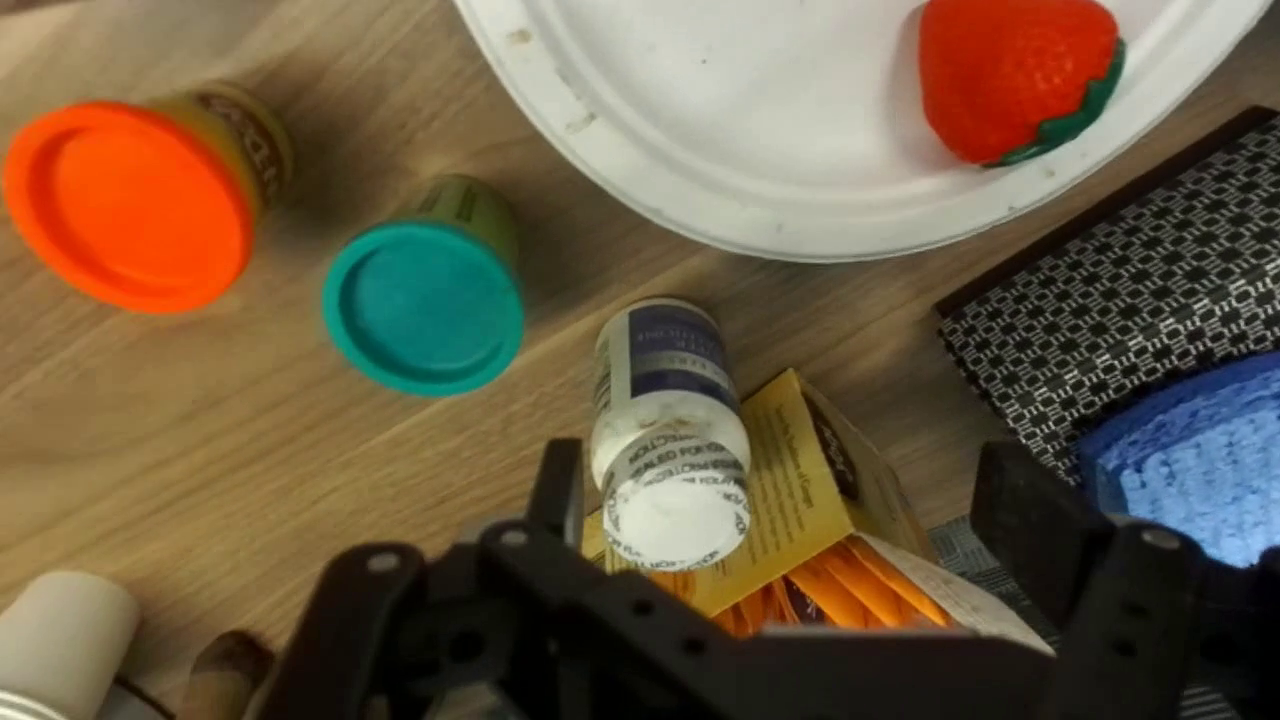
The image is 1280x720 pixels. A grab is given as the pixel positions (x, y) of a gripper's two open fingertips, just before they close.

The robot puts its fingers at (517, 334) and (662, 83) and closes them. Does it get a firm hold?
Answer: No

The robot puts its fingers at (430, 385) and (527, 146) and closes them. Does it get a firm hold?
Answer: Yes

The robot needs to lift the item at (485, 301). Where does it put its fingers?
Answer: [[318, 213], [559, 314]]

